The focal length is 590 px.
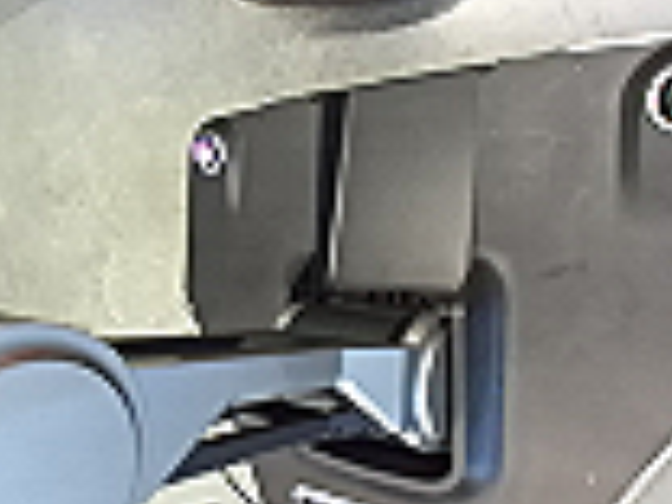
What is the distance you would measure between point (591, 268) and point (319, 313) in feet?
0.836

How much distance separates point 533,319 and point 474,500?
0.587ft

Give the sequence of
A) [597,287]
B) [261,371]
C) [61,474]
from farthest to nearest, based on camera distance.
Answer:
1. [597,287]
2. [261,371]
3. [61,474]

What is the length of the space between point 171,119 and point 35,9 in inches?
22.84

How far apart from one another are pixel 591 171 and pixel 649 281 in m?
0.102

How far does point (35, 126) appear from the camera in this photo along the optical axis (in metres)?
1.518

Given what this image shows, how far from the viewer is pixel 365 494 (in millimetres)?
618

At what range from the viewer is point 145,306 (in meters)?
1.335

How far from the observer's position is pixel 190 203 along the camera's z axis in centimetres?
79.8

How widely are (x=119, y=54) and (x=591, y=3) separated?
0.970m

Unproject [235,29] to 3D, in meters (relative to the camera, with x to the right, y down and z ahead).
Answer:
(-0.184, -0.410, 1.074)

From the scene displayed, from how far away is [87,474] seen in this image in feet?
0.798

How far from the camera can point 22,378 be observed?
0.737 feet

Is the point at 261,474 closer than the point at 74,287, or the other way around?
the point at 261,474

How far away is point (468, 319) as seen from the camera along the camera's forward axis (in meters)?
0.525

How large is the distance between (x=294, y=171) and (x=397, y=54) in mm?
313

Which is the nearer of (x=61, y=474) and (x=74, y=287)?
(x=61, y=474)

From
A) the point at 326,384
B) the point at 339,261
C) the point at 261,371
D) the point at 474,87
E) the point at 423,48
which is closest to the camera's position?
the point at 261,371

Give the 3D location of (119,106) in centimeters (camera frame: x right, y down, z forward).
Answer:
(-48.4, -32.6, 130.4)

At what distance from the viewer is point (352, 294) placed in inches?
26.84

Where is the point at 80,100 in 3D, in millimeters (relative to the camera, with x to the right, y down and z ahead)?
(-607, -362, 1385)

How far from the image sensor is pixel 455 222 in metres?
0.605

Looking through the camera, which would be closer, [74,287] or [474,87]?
[474,87]
